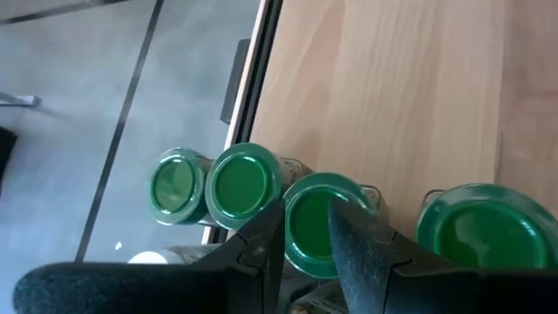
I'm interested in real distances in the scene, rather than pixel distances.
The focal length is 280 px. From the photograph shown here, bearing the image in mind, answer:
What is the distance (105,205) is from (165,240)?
52.2 cm

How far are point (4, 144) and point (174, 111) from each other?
167.8 cm

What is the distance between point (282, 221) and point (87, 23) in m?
2.851

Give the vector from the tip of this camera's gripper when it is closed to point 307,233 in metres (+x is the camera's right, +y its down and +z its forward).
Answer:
(0.001, 0.012, 0.010)

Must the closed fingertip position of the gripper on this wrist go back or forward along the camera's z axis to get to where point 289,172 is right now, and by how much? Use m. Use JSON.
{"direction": "forward", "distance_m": 0.036}

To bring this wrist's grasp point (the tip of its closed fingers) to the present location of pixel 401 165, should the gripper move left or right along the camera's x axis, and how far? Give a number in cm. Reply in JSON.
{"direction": "right", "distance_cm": 8.1}

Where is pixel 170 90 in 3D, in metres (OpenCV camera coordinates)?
(-0.630, -0.392, 1.605)

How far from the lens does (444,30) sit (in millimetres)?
223

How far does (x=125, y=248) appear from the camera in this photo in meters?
1.449

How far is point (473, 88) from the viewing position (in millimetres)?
205

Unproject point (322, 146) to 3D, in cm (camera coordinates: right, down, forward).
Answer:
(3.5, -1.1, 24.2)

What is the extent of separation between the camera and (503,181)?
221mm

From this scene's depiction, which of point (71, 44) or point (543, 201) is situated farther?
point (71, 44)

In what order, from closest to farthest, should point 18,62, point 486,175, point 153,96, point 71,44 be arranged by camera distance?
1. point 486,175
2. point 153,96
3. point 71,44
4. point 18,62

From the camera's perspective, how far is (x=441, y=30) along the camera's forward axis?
0.224 m

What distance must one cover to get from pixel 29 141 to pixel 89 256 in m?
1.249

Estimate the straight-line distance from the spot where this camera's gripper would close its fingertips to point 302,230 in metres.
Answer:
0.016

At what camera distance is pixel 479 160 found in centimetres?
19.3

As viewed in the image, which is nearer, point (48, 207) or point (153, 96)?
point (153, 96)

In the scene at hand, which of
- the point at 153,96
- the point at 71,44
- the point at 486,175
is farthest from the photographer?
the point at 71,44

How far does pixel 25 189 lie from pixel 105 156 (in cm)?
83.8

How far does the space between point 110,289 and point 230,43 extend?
63.14 inches

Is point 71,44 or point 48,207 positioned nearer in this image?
point 48,207

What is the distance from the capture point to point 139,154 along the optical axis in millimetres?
1581

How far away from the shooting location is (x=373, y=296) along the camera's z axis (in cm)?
7.0

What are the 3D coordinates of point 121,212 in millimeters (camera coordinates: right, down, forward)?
(-868, 291, 1527)

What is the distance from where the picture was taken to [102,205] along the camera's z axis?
5.277 ft
